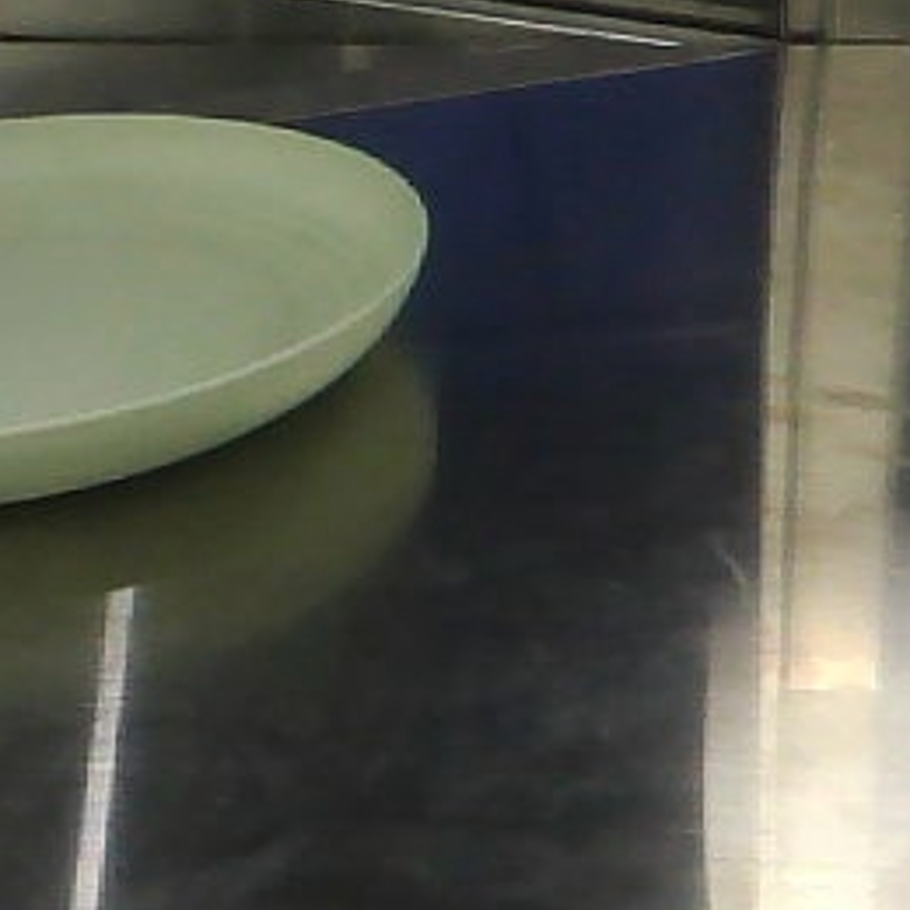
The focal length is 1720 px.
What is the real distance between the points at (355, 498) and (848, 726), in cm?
15.2
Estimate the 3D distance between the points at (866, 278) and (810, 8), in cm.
12.1
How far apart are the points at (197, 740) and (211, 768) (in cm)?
0.8
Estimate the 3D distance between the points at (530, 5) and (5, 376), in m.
0.41
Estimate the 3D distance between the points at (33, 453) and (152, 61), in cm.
45.4
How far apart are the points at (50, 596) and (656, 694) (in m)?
0.14
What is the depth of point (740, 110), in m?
0.83
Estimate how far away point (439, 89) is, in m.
0.81
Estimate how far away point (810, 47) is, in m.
0.74
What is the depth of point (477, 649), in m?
0.33
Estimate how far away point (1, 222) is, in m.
0.53
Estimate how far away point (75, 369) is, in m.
0.43
